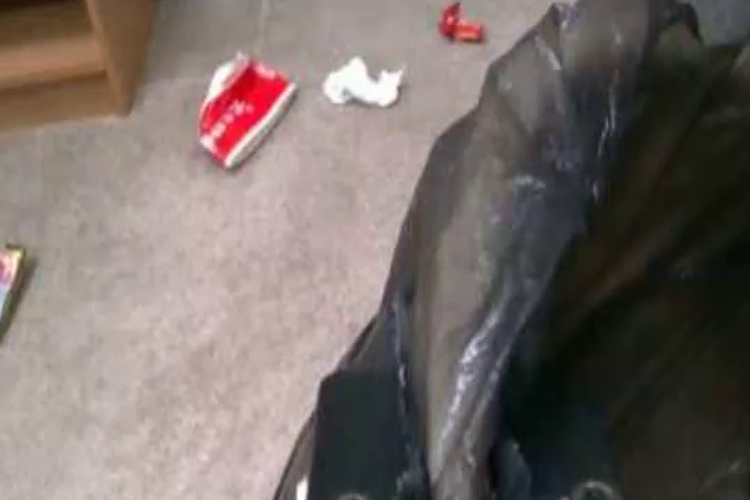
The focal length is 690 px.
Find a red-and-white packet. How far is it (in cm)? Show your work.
Pixel: (251, 94)
Opposite edges: (207, 150), (267, 67)
Size in pixels = √((267 - 207)² + (150 - 67)²) = 102 px
Physical size ≈ 14.6 cm
Distance = focal length × physical size / size in pixels = 690 × 14.6 / 102 = 98.8 cm
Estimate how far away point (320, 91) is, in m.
1.008
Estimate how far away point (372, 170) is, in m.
0.885
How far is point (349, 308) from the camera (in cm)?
74.2
